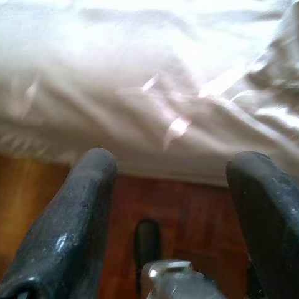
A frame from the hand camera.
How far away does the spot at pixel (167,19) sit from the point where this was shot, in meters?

0.293 m

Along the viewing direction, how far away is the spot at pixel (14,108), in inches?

11.8 in

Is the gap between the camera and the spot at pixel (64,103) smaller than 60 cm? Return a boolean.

True

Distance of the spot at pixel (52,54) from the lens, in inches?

11.3 in

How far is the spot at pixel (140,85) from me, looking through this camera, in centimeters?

28.3 cm

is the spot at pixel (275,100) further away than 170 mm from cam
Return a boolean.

True

